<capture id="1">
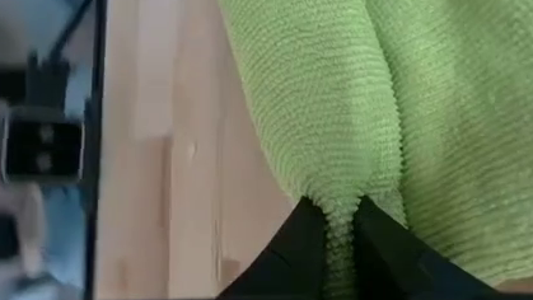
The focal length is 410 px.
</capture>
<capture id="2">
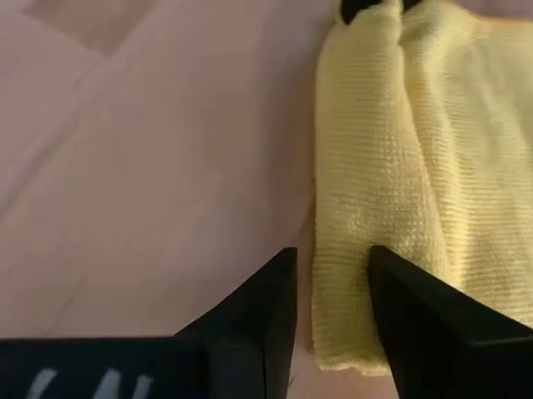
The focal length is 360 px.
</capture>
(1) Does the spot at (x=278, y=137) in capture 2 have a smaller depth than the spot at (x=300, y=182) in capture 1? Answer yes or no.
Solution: no
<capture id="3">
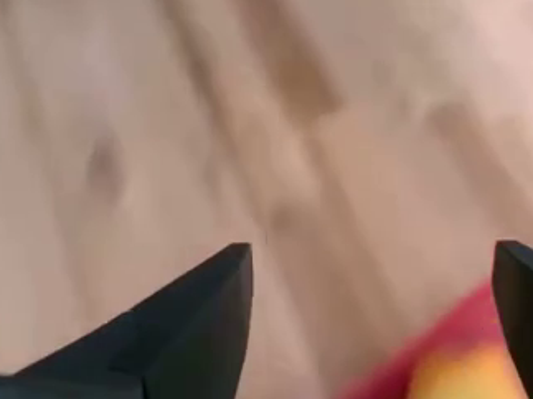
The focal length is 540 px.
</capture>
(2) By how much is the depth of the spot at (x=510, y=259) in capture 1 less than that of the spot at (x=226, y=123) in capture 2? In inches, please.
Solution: 1.6in
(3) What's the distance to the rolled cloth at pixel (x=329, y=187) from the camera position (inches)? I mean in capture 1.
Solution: 3.9in
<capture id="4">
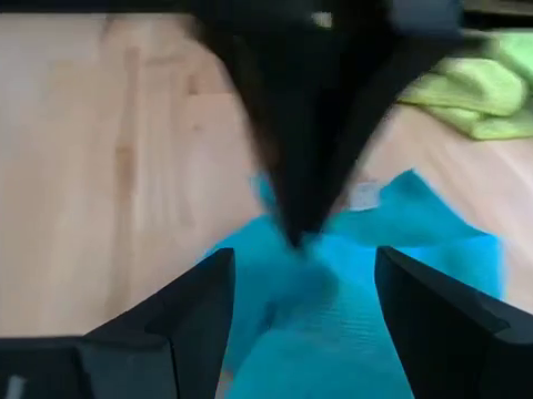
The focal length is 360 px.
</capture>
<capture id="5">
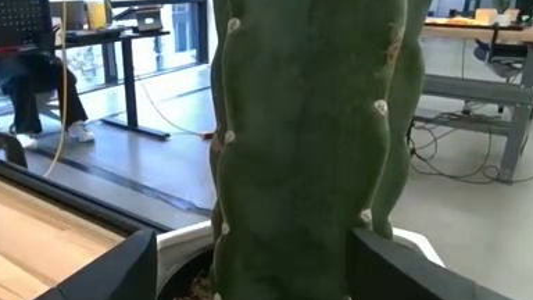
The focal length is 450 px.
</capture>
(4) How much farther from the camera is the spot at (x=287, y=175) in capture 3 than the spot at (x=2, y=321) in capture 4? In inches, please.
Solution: 5.0in
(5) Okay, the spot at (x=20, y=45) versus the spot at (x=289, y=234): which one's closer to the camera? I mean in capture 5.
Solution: the spot at (x=289, y=234)
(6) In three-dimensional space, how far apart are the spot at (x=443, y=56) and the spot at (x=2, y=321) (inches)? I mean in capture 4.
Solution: 9.3in
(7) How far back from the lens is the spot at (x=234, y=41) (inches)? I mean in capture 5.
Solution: 5.1in
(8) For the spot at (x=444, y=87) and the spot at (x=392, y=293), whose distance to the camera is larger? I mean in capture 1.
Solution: the spot at (x=444, y=87)
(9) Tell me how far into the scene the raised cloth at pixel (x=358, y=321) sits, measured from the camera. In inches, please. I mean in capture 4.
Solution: 8.0in
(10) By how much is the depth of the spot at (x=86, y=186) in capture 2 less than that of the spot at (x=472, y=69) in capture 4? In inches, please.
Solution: 9.6in
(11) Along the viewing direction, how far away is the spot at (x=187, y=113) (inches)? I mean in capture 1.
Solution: 7.2in
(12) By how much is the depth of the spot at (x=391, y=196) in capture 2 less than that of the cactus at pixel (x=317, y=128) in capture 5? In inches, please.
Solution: 0.9in
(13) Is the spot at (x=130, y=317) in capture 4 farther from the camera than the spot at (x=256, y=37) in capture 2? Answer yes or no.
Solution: no
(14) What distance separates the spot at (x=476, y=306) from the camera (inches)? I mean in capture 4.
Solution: 2.6in
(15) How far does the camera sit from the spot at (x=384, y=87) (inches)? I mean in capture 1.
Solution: 4.2in
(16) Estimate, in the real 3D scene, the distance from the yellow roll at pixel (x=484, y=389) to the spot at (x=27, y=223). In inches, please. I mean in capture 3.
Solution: 9.5in
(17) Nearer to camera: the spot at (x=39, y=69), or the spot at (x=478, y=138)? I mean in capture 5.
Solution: the spot at (x=39, y=69)
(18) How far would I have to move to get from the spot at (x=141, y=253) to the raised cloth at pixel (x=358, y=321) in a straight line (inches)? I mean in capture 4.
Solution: 5.4in
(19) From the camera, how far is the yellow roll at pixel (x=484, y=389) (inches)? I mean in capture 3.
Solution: 8.8in
